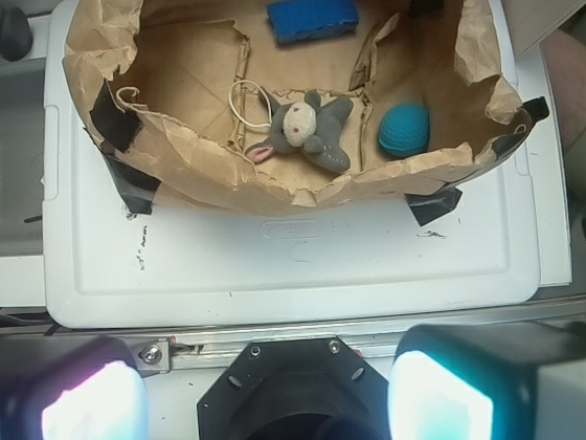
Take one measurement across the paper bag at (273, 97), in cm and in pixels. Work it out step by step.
Physical size ≈ 22.8 cm
Opposite edges: (73, 97), (518, 97)
Size in pixels = 518 − 73 = 445 px
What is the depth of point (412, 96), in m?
0.280
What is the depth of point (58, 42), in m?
0.301
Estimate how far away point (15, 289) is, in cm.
30.1
